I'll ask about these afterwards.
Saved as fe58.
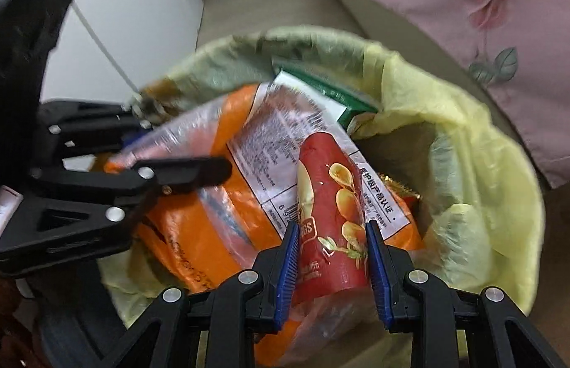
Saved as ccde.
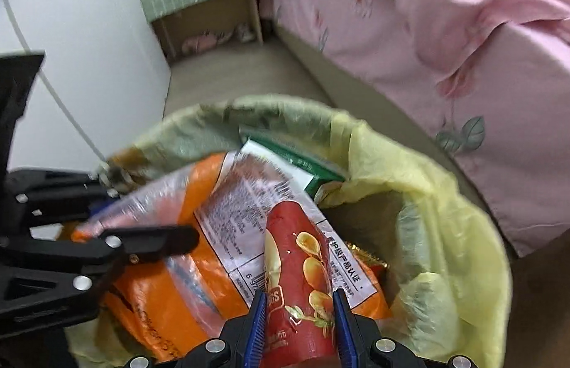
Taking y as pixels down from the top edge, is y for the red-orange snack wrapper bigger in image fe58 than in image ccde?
no
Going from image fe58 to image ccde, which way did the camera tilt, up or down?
up
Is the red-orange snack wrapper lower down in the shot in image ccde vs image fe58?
yes
